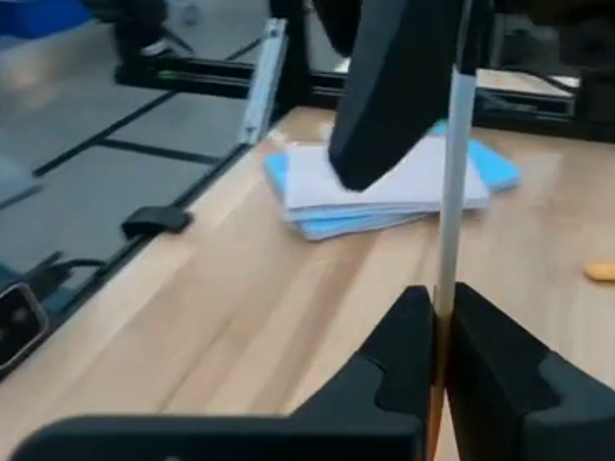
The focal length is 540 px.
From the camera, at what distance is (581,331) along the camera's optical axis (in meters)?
0.338

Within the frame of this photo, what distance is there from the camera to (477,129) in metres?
0.582

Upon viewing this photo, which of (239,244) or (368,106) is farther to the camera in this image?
(239,244)

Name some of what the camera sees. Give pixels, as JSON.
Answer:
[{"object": "fork", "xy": [449, 163]}]

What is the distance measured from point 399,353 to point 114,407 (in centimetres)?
30.5

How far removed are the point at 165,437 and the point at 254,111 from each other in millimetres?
598

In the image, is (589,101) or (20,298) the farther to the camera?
(589,101)

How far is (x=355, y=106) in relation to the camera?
0.347 feet

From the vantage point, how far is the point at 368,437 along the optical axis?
3.4 cm

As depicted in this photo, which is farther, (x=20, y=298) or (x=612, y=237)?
(x=612, y=237)

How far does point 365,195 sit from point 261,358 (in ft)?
0.573

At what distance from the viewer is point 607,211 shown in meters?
0.439

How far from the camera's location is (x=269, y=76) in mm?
615

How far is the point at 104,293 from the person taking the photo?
42.1cm

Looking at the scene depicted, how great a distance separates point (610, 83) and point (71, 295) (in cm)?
54.0

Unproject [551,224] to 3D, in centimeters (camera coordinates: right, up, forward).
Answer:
(21.0, 0.5, 43.3)

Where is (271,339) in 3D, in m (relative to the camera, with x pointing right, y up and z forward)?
(-0.023, -0.073, 0.366)

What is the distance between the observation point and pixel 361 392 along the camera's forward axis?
2.45 inches
